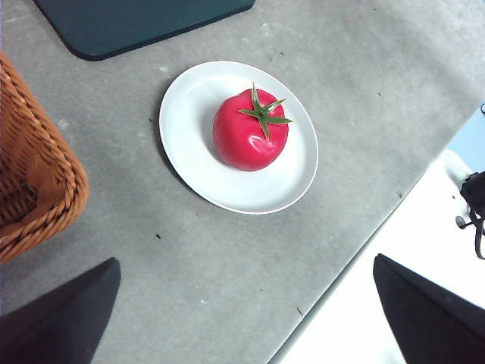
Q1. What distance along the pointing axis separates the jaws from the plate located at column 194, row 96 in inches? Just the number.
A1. 11.5

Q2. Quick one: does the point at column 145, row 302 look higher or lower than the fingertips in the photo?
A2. Lower.

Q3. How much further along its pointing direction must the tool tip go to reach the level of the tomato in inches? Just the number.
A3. 8.8

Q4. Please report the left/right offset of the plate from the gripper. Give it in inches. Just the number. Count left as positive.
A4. 2.4

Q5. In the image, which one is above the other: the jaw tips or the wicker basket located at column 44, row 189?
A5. The wicker basket located at column 44, row 189.

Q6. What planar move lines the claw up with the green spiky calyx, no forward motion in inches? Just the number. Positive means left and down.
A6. (-0.4, -0.6)

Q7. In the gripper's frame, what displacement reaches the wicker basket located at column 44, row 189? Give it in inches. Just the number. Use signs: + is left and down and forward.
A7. (6.3, 1.1, 5.7)

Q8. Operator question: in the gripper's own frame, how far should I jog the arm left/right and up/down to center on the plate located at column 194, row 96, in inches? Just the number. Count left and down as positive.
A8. (2.4, -1.0)

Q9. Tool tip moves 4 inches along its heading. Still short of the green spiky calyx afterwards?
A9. Yes.

